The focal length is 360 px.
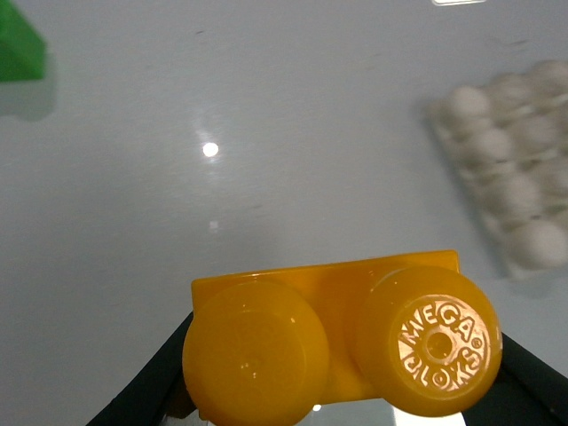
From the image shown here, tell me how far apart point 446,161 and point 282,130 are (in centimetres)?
11.1

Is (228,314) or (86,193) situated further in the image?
(86,193)

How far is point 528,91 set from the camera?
0.717ft

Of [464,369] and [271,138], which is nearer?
[464,369]

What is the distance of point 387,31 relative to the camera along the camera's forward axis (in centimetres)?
26.7

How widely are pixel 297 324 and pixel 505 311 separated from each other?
0.637 ft

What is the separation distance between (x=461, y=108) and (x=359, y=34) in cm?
10.0

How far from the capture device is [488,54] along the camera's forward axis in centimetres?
26.1

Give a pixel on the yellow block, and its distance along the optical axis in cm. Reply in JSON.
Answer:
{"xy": [338, 346], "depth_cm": 7.2}

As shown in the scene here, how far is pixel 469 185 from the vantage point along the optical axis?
22.5cm

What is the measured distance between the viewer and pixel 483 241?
21.7 centimetres

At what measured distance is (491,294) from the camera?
0.681ft

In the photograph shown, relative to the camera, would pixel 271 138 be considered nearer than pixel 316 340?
No

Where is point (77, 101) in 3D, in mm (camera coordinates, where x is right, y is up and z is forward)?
(-143, 81, 243)

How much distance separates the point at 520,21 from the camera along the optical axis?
271 millimetres

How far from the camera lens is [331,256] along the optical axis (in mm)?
215

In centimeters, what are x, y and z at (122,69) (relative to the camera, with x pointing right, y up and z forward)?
(-11.6, 10.6, 25.2)

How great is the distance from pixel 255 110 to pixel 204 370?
0.687 feet
